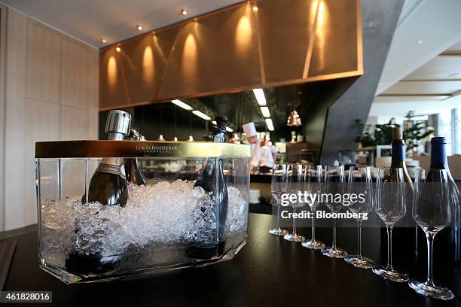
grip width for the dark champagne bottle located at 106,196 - 8 cm
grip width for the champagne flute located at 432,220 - 8 cm
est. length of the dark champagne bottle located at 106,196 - 32 cm
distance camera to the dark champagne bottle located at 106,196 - 59 cm
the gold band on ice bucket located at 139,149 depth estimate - 52 cm
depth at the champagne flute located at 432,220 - 58 cm
